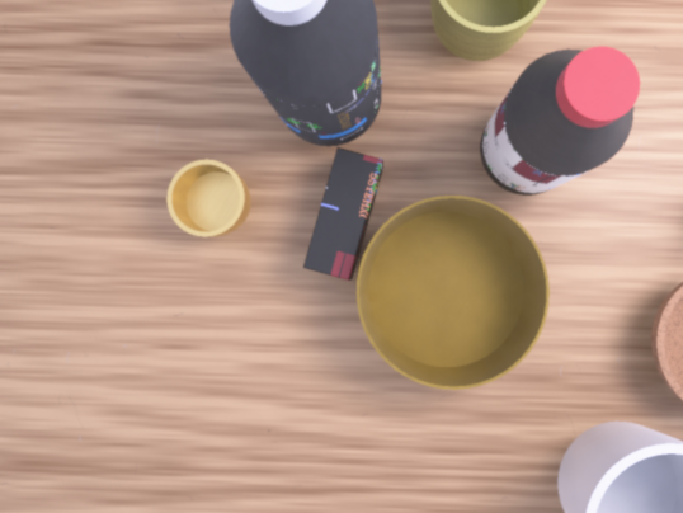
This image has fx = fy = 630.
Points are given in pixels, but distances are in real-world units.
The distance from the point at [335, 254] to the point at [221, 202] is 8.2cm.
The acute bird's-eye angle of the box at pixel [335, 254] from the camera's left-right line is 74°.
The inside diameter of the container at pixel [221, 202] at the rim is 3.9cm.
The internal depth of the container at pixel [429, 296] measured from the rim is 4.1cm.
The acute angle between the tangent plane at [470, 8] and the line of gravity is 90°.
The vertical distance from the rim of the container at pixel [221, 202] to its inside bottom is 2.1cm.
